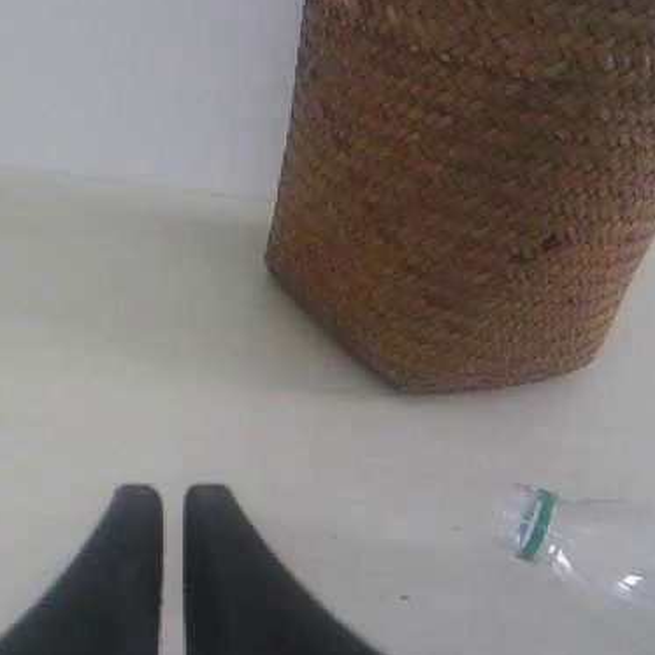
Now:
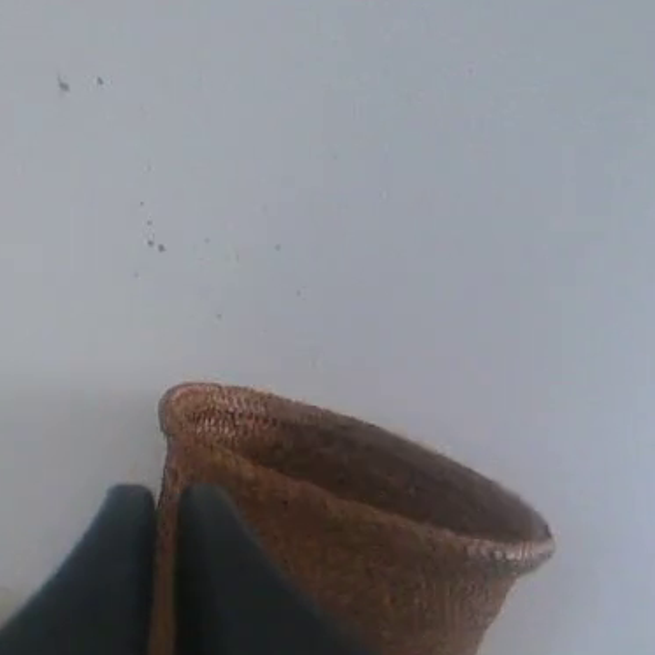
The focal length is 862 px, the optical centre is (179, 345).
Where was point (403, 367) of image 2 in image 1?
out of view
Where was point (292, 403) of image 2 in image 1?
out of view
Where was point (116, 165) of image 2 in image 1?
out of view
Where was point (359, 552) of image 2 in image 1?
[560, 6]
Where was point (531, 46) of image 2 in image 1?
out of view
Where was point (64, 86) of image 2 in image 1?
out of view
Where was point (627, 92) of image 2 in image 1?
out of view
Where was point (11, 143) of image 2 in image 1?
out of view
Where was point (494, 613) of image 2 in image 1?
out of view
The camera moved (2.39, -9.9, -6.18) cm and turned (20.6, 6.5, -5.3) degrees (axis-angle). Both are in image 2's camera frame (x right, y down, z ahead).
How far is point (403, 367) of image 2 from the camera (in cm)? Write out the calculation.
In image 1: out of view, so can't triangulate
Depth by eye ≈ 68.7 cm
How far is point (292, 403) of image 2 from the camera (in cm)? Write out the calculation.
In image 1: out of view, so can't triangulate
Depth by eye ≈ 69.3 cm
